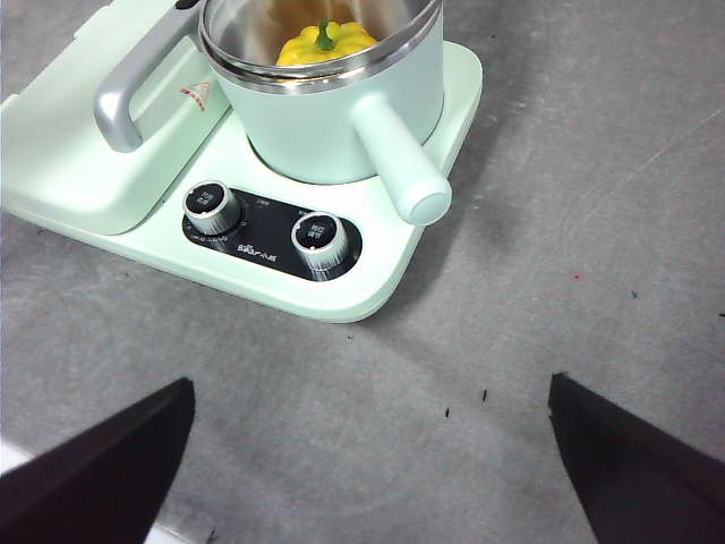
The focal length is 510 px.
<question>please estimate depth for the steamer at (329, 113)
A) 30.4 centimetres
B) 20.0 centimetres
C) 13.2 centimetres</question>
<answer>A) 30.4 centimetres</answer>
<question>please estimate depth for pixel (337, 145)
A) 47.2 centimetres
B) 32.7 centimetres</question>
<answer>B) 32.7 centimetres</answer>
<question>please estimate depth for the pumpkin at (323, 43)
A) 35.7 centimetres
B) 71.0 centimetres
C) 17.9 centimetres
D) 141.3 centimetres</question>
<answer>A) 35.7 centimetres</answer>
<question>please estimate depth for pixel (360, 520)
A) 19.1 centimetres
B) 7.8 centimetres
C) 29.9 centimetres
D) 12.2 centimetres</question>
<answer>C) 29.9 centimetres</answer>
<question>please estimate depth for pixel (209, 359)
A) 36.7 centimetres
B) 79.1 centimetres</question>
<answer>A) 36.7 centimetres</answer>
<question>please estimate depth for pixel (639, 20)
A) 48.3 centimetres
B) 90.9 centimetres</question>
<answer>A) 48.3 centimetres</answer>
